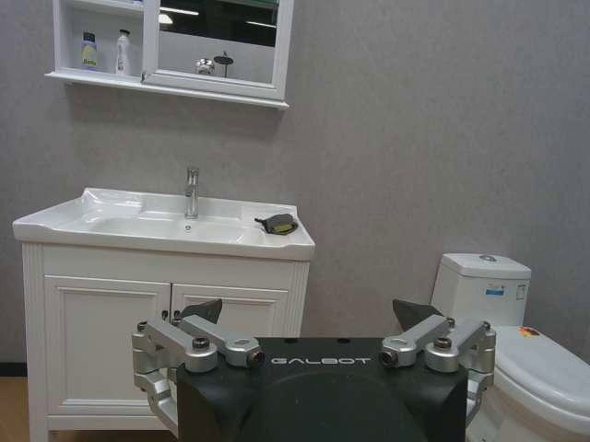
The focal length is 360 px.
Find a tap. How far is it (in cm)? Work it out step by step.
Position in the image: (191, 192)
Endpoints: (191, 218), (192, 167)
Span in the image = √((192 − 191)² + (218 − 167)²) = 51 px
True span ≈ 18.0 cm
Depth = focal length × true span / span in the image = 360 × 18.0 / 51 = 127.1 cm
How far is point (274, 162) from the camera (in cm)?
129.2
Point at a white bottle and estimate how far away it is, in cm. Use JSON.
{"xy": [122, 64], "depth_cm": 120.4}
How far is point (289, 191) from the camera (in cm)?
131.9
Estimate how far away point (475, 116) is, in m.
1.294
